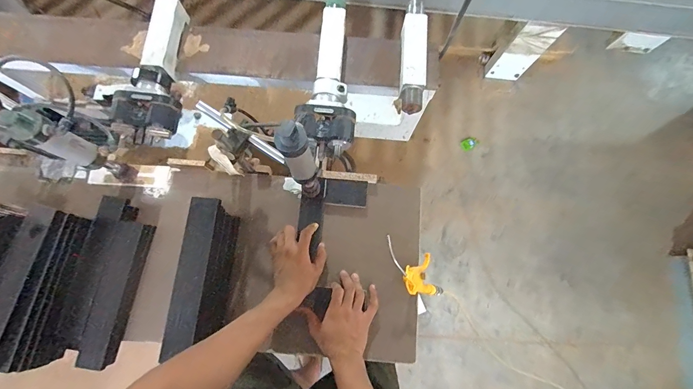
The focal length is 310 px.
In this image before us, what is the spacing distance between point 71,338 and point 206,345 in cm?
35.4

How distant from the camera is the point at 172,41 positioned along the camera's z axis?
2.657 ft

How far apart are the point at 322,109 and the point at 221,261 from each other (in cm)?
39.5

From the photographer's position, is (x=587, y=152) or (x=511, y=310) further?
(x=587, y=152)

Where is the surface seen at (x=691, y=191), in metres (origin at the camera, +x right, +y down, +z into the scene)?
(1.675, -0.017, 1.523)

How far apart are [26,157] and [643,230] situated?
2398 mm

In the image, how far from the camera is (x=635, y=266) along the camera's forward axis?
152.1 cm

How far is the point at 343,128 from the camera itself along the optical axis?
2.380 ft

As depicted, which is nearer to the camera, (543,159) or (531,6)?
(531,6)

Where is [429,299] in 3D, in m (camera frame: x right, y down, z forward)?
(0.395, 0.501, 1.491)

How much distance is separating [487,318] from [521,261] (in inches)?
12.68

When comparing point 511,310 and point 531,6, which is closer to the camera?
point 531,6

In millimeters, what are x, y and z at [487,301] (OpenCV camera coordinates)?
(676, 513, 1506)

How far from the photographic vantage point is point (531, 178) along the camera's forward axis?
1.640 m

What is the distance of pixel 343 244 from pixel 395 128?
21.28 inches

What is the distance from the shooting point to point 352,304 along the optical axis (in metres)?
0.636

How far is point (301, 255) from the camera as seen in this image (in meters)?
0.628

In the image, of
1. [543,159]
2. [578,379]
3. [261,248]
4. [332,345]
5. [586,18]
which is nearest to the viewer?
[332,345]

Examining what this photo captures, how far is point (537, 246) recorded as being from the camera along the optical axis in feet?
5.034

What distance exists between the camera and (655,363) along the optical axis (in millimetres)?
1442

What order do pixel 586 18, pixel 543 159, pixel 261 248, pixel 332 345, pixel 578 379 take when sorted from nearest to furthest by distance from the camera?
pixel 332 345 < pixel 261 248 < pixel 586 18 < pixel 578 379 < pixel 543 159

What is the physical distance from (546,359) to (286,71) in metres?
1.630

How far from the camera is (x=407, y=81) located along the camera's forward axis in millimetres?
760
